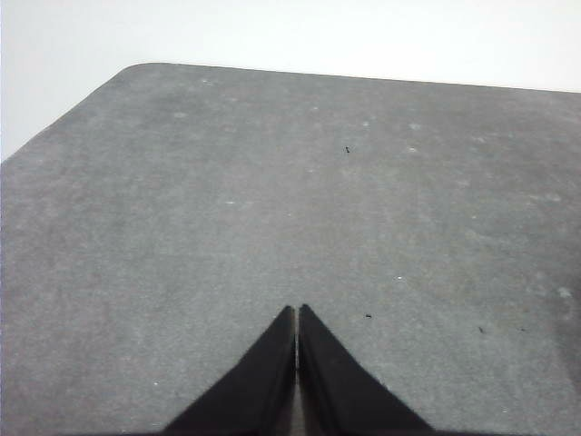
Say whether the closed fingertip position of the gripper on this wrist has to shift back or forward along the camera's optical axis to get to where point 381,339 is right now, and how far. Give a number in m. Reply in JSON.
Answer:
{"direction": "forward", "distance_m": 0.133}

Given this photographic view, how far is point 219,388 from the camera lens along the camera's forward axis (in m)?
0.079

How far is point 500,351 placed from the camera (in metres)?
0.255

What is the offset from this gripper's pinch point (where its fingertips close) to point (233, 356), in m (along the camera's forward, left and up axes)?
(0.117, 0.038, -0.051)

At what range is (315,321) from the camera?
0.362 ft

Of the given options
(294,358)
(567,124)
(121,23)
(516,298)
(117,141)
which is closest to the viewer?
(294,358)

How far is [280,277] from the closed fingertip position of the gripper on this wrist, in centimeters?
17.4

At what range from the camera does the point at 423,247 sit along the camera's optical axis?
33.3 centimetres

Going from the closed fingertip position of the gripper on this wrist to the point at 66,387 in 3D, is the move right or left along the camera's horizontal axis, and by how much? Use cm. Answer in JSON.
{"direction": "left", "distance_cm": 12.3}

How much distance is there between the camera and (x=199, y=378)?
228 millimetres

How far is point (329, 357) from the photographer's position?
9.0 centimetres

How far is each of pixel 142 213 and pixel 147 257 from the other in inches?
2.33

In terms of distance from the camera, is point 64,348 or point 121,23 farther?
point 121,23

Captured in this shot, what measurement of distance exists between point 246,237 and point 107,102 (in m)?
0.342

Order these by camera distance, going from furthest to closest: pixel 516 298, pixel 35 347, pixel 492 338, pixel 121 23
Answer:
pixel 121 23 > pixel 516 298 > pixel 492 338 > pixel 35 347

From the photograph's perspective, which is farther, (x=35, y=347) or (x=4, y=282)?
(x=4, y=282)

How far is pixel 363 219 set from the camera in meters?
0.361

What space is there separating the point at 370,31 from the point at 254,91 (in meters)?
0.212

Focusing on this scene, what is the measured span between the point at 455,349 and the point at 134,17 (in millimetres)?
659

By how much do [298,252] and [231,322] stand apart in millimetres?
82

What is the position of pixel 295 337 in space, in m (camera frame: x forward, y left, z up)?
(0.111, 0.001, -0.032)

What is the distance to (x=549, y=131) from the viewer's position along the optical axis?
550 mm

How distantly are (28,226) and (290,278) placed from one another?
0.696 feet

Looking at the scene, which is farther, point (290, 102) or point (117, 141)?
point (290, 102)

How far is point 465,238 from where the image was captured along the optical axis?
0.346m

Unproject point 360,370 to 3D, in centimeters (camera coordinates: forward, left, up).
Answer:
(8.5, -1.3, -3.1)

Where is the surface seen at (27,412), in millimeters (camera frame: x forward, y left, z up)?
(207, 136, -98)
